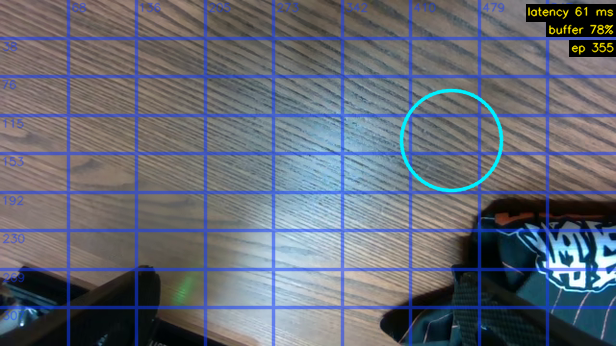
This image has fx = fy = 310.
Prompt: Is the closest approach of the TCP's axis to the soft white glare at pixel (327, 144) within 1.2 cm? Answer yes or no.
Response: no

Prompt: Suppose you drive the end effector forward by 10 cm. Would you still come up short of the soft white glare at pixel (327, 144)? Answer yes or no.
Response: no

